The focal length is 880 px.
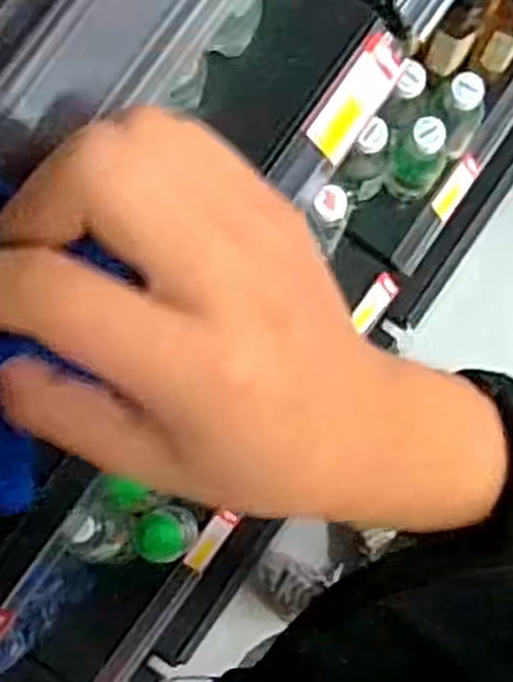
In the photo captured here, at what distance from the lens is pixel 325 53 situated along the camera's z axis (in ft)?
2.23

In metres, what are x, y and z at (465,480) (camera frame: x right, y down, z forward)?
(0.071, 0.048, 0.296)

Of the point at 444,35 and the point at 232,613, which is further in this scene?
the point at 232,613

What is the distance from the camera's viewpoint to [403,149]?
1.15 metres

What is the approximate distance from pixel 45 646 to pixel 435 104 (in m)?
0.82

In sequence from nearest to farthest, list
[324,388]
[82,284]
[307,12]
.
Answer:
[82,284], [324,388], [307,12]

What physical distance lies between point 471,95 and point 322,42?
1.417ft

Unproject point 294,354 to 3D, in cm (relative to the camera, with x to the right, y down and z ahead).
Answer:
(1.0, 0.4, 23.3)

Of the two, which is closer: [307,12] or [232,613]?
[307,12]

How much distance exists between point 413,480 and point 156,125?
0.459ft

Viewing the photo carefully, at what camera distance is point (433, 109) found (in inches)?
43.67

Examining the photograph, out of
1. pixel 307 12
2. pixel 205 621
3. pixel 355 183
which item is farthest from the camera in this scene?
pixel 205 621

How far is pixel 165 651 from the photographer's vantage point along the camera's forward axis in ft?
4.57

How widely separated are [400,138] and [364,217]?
0.387ft

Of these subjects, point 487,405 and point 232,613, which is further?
point 232,613

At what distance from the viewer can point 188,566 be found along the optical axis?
1.16 metres

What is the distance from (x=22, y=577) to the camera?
2.067 ft

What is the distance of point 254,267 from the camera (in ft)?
0.73

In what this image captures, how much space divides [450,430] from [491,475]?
0.02 metres

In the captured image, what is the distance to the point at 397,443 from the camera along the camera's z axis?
0.918 feet

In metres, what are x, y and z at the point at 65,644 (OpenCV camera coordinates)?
(-0.238, 0.377, 1.086)

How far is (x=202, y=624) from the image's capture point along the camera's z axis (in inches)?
55.25

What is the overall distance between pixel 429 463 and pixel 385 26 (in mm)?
459
